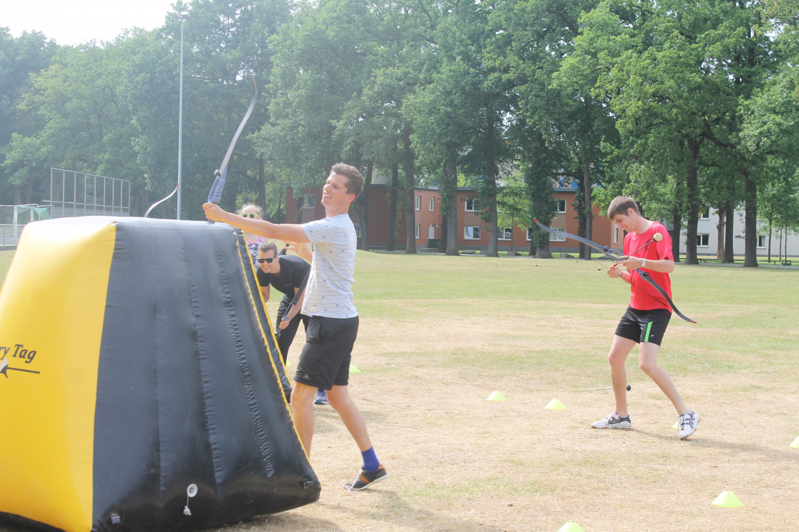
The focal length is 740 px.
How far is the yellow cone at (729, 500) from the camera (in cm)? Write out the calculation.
Edges: (711, 503), (743, 503)
True span ≈ 19.7 cm
Span in the image = 743 − 711 = 32 px
Distance = focal length × true span ÷ span in the image = 740 × 19.7 ÷ 32 = 455.6 cm
